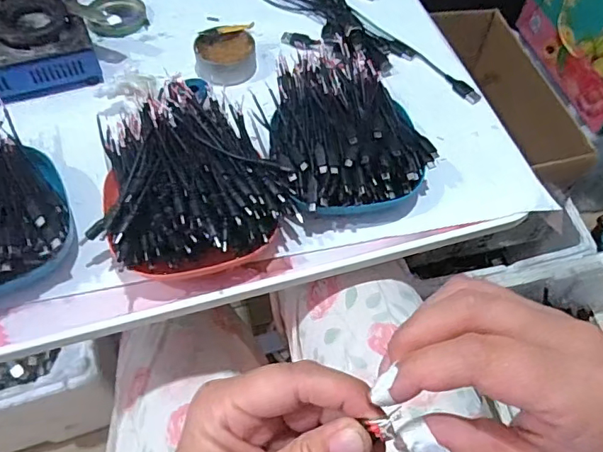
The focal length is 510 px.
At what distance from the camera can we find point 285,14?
2.004 ft

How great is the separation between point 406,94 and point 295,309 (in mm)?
263

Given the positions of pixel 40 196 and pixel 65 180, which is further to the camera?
pixel 65 180

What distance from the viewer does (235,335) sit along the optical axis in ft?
1.838

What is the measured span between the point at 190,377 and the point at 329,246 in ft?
0.639

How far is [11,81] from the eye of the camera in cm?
50.1

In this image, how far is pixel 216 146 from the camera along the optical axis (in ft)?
1.413

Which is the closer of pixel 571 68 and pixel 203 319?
pixel 203 319

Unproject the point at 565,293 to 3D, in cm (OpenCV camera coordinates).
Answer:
(37.1, 9.5, 68.7)

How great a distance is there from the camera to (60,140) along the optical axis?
1.648 ft

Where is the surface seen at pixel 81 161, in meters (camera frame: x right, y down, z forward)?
(-0.206, -0.060, 0.490)

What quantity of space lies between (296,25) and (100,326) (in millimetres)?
399

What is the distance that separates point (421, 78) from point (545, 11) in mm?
584

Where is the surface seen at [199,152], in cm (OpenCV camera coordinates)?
(-8.2, -5.9, 41.8)

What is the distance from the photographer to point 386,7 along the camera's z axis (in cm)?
62.5

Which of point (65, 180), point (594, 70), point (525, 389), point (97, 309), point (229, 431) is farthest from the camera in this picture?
point (594, 70)

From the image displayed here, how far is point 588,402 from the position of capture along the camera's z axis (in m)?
0.170

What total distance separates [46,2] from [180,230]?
31.9 cm

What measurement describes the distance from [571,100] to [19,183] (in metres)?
0.927

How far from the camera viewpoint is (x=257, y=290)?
0.425 meters

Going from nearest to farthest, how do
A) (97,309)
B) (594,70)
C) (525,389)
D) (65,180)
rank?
(525,389) < (97,309) < (65,180) < (594,70)

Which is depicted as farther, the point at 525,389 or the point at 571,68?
the point at 571,68

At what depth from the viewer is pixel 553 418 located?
0.171m
